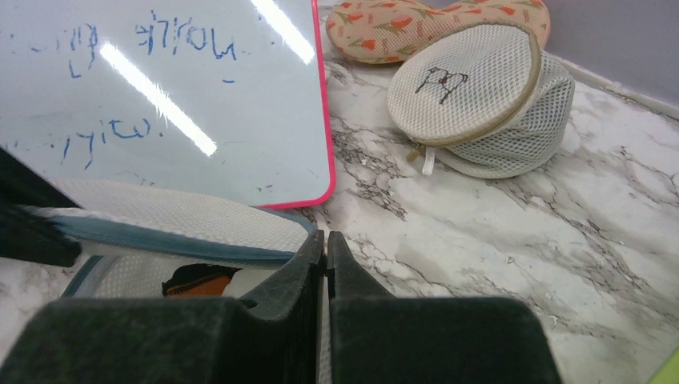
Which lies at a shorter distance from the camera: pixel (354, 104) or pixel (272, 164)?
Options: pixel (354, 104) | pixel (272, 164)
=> pixel (272, 164)
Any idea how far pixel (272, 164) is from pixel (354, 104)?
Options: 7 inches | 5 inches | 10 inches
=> 7 inches
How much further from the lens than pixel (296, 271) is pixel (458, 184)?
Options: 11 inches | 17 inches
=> 11 inches
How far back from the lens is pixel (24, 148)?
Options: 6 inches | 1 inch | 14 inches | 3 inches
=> 14 inches
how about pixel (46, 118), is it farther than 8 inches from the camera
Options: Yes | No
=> Yes
